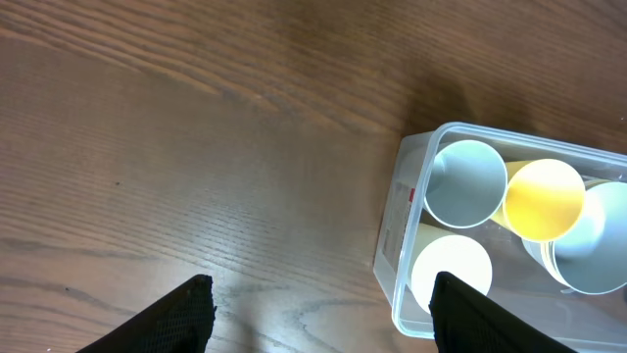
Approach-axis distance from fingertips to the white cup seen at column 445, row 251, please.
Measured along the approach axis, the fingertips are short of the white cup seen at column 445, row 251 by 14.9 cm.
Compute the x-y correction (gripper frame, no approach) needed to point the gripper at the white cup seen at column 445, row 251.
Aligning the claw with the white cup seen at column 445, row 251 in the gripper's frame takes 11.3 cm right and 10.8 cm down.
